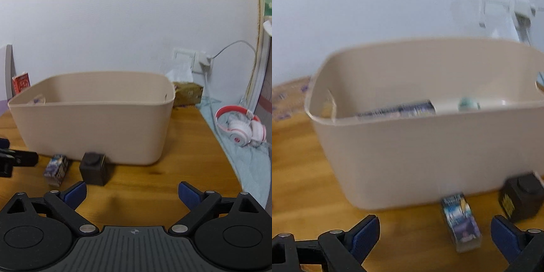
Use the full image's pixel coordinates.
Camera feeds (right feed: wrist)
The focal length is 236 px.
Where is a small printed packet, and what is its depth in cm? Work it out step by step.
Location: (462, 223)
Edge pixels: (451, 195), (471, 250)
Size in the image = √((471 − 451)² + (250 − 195)²) = 59 px
Physical size ≈ 5.5 cm
Depth = focal length × physical size / size in the image = 236 × 5.5 / 59 = 22.0 cm
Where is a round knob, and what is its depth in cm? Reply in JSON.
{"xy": [523, 198], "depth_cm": 20.5}
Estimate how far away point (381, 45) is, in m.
0.289
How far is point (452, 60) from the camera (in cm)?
33.2
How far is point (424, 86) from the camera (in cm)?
34.8
